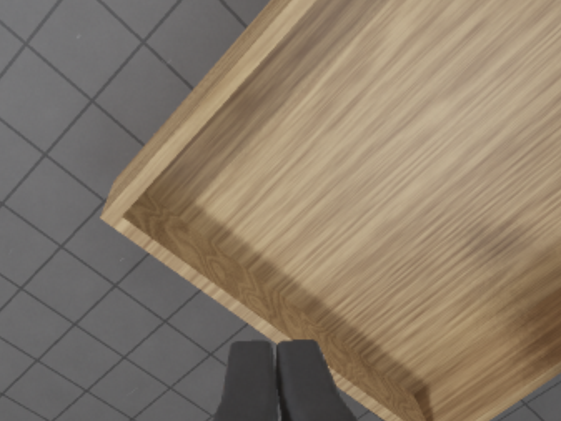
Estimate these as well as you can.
Which sits in front relative to the camera, the tray at (428, 153) or pixel (172, 252)?
pixel (172, 252)
Which sits in front relative to the camera, pixel (435, 180) or pixel (173, 70)?
pixel (173, 70)
distance camera pixel (102, 192)
Give it in centimeters.
24
Which is more close to camera, pixel (436, 230) or pixel (388, 54)?
pixel (388, 54)
